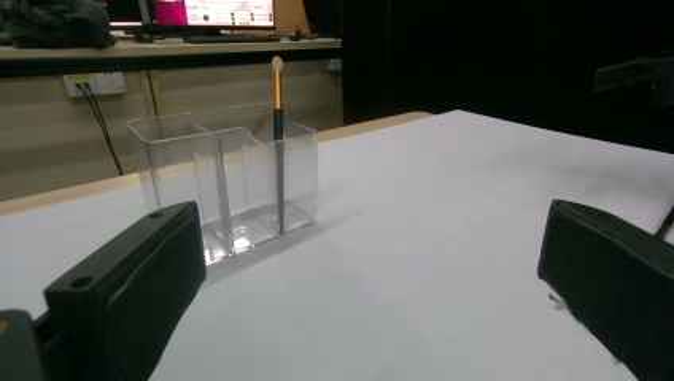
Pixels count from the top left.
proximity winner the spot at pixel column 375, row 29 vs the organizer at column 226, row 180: The organizer at column 226, row 180
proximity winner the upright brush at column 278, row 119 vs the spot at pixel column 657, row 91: The upright brush at column 278, row 119
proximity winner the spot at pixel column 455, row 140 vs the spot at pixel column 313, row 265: The spot at pixel column 313, row 265
